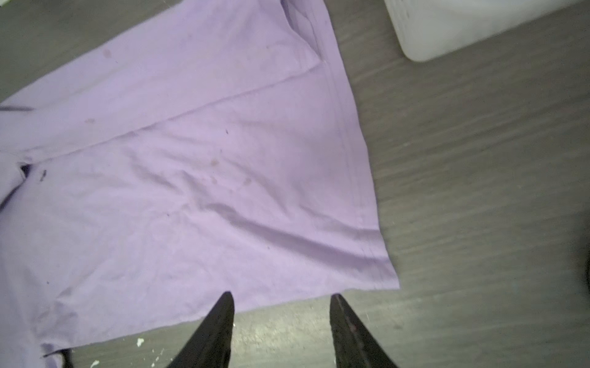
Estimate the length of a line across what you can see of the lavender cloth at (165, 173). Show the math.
Actual size ≈ 34.4 cm
Endpoints: (134, 27), (197, 318)
Size in pixels = √((197 − 134)² + (318 − 27)²) = 298 px
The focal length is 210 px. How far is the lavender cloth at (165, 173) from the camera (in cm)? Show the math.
Distance from the camera = focal length × actual size / size in pixels = 210 × 34.4 / 298 = 24.2 cm
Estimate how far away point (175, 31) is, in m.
0.251
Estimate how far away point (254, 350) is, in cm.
20.8
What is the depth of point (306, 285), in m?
0.199
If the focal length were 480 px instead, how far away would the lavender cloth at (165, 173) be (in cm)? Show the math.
Distance from the camera = focal length × actual size / size in pixels = 480 × 34.4 / 298 = 55.4 cm
